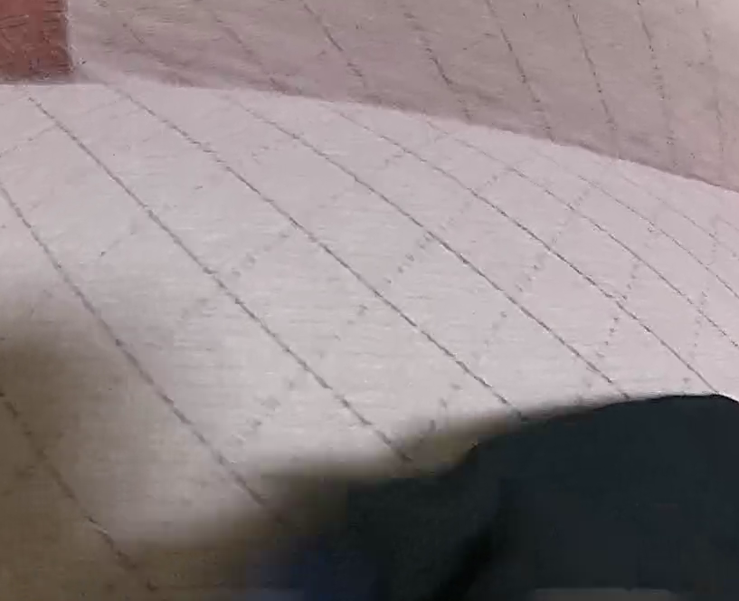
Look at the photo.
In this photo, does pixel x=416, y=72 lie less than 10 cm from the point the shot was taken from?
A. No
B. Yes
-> A.
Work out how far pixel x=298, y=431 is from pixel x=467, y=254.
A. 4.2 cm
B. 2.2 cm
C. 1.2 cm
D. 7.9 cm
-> D.
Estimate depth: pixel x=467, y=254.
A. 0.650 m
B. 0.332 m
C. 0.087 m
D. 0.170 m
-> D.
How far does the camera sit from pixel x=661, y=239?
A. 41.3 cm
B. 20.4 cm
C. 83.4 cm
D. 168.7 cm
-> B.
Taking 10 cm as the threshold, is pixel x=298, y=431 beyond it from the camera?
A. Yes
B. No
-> A.
